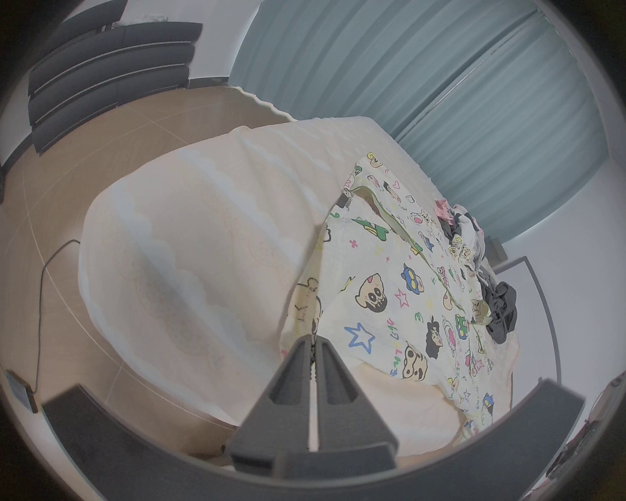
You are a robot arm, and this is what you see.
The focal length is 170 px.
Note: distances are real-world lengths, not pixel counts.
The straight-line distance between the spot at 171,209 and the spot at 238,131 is 15.5 centimetres.
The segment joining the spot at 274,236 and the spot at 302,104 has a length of 165.5 centimetres.
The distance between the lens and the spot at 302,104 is 119.9 centimetres.
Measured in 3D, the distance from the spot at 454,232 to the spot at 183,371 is 73.2 centimetres.
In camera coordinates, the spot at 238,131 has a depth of 18.5 centimetres.
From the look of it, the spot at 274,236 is 13.4 centimetres from the camera.
